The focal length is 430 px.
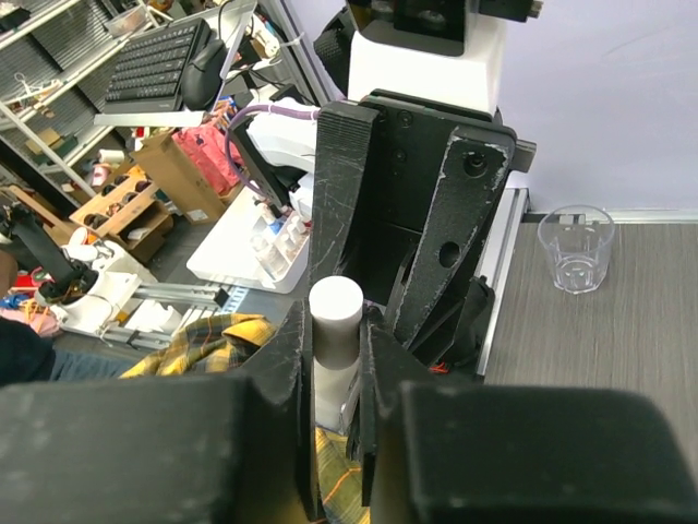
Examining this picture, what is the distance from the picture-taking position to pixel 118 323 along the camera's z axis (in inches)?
35.39

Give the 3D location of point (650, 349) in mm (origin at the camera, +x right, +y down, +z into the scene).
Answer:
(337, 99, 474)

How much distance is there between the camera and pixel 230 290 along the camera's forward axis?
83.4 centimetres

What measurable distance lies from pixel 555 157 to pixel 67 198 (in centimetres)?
376.8

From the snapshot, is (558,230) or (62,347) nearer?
(558,230)

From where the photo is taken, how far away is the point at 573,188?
666 mm

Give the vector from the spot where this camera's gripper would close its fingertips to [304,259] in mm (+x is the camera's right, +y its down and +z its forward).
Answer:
(-81, -22, 631)

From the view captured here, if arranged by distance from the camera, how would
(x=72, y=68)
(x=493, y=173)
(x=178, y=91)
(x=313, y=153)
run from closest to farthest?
(x=493, y=173) < (x=313, y=153) < (x=178, y=91) < (x=72, y=68)

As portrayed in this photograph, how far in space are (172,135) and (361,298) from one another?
8.664 feet

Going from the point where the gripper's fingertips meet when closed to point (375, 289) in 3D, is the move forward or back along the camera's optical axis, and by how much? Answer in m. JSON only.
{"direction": "forward", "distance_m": 0.054}

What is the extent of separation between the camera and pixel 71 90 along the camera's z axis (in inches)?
131.72

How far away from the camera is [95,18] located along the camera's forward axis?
3.533m

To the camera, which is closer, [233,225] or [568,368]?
[568,368]

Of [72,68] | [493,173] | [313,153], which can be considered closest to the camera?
[493,173]

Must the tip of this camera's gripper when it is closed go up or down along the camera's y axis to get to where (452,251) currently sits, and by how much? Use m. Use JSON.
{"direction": "up", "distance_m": 0.022}

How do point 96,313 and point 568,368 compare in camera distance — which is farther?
point 96,313

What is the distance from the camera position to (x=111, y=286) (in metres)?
0.912

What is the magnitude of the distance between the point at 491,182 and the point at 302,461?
10.9cm

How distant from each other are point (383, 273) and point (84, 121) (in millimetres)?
4088

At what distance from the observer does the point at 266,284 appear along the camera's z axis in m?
0.768

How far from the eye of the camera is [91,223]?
256.2 cm

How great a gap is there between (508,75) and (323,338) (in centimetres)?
56.8

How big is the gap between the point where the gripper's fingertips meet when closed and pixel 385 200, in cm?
5.7

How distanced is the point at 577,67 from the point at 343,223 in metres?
0.518

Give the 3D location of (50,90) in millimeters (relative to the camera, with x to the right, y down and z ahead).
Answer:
(-2245, -1282, 3162)

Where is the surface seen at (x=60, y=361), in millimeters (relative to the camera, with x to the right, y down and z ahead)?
(-719, 248, 1047)

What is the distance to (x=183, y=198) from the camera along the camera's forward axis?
263.6cm
